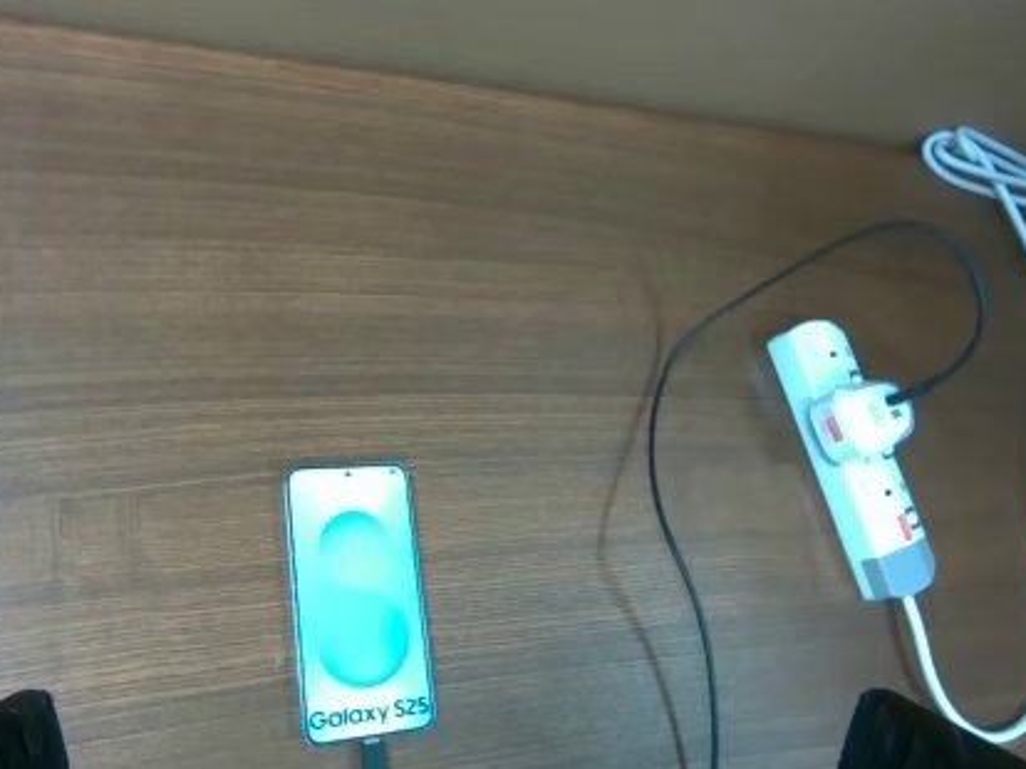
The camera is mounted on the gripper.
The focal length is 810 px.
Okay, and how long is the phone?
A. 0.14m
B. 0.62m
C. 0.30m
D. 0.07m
A. 0.14m
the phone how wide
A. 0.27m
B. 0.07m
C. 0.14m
B. 0.07m
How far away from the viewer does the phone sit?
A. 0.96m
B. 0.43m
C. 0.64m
B. 0.43m
